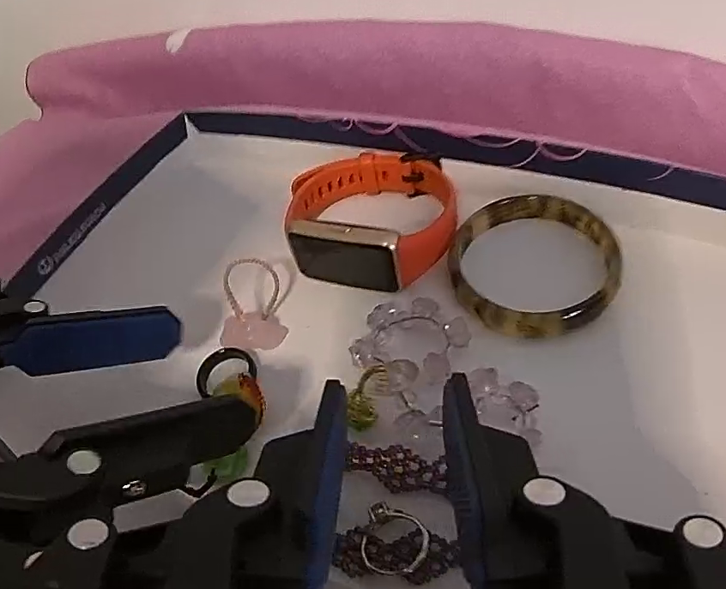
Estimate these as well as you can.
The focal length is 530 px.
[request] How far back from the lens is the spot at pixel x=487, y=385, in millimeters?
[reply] Somewhere near 150 mm.
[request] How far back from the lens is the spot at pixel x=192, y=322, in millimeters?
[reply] Somewhere near 199 mm.
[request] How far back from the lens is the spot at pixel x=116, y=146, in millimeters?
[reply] Somewhere near 306 mm.
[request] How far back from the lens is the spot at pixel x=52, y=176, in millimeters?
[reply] Somewhere near 316 mm.
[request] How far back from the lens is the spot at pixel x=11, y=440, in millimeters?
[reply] Somewhere near 174 mm.
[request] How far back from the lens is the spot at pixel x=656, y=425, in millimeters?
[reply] Somewhere near 133 mm.
